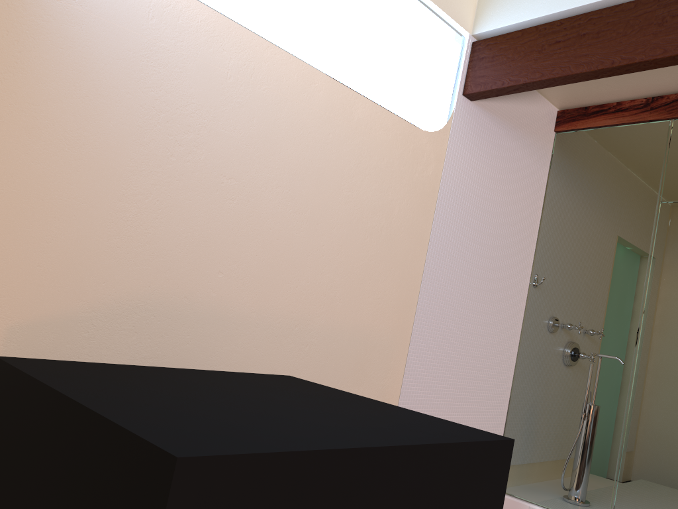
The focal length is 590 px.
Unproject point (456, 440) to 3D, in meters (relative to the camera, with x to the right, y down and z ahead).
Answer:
(0.24, 0.33, 1.20)

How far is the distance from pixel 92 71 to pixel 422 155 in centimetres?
157

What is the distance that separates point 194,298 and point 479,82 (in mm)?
1858

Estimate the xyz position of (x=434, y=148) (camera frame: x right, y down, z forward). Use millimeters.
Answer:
(469, -636, 2877)

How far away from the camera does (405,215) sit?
2750mm

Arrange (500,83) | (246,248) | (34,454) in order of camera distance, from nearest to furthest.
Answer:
(34,454) < (246,248) < (500,83)

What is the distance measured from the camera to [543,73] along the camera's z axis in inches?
107

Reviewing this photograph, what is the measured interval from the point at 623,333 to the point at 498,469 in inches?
87.7

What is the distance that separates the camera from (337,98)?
241 cm

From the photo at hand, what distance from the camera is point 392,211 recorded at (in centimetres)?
268

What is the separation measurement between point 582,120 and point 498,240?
99 centimetres

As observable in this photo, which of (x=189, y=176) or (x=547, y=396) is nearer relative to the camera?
(x=189, y=176)

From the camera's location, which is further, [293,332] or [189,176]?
[293,332]

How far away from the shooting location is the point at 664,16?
2.38 metres

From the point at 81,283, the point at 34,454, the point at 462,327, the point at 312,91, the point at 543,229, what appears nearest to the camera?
the point at 34,454

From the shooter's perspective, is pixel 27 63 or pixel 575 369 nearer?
pixel 27 63

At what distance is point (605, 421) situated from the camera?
3.17 metres

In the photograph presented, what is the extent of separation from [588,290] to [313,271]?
72.2 inches

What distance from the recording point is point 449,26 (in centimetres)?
296

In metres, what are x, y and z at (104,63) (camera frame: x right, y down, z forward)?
(-0.70, -0.64, 1.74)

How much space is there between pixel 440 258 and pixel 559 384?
112 centimetres

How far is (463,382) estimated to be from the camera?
3.21 meters

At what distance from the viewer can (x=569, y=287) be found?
11.3ft
